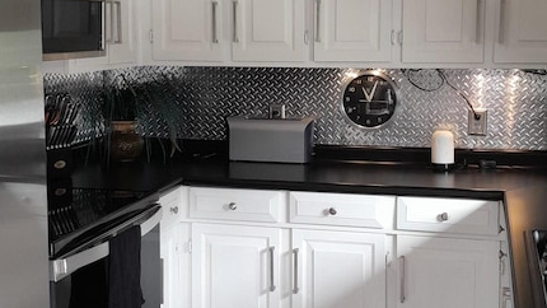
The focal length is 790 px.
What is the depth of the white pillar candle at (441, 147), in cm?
347.5
